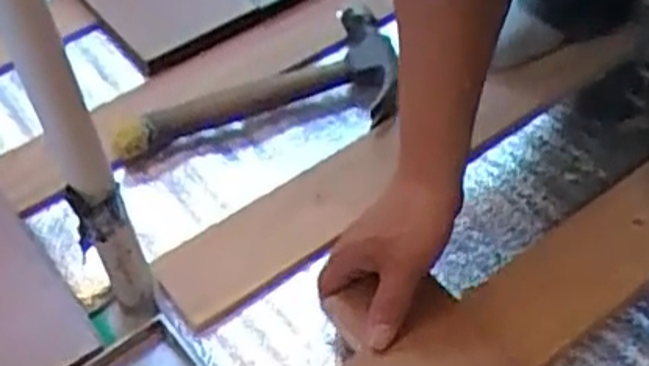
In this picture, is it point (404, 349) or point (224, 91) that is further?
point (224, 91)

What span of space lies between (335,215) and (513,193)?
0.508 feet

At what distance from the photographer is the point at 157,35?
1.004 metres

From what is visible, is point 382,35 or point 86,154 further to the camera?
point 382,35

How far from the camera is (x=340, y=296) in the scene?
658mm

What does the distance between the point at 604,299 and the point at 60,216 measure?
18.23 inches

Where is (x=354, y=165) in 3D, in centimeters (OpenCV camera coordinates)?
(2.6, -1.5, 76.5)

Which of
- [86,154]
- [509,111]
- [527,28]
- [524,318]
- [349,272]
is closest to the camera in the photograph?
[86,154]

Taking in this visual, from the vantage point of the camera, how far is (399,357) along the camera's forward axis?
624 mm

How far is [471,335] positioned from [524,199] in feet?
0.578

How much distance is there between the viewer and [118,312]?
2.353 feet

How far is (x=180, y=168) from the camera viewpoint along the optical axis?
2.683ft

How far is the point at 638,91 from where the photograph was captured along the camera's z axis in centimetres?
80.3

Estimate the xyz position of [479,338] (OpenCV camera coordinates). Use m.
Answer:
(0.107, 0.107, 0.612)

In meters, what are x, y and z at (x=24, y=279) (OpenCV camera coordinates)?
(-0.233, 0.074, 0.723)

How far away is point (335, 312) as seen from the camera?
2.175ft

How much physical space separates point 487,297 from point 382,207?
140 mm

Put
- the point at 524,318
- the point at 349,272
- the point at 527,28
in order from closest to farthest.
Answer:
the point at 349,272 < the point at 524,318 < the point at 527,28

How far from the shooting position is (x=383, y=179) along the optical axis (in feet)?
2.380

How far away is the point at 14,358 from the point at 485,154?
40.1cm

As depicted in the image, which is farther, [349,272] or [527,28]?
[527,28]

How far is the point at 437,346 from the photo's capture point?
2.032 ft
